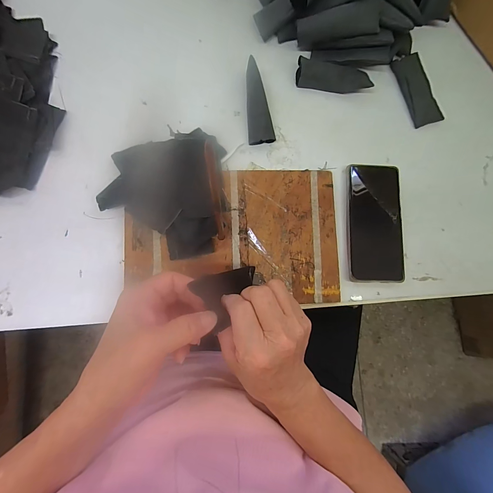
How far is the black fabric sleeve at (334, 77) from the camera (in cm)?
38.3
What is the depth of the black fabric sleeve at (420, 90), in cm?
39.6
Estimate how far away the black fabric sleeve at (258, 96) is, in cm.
36.6
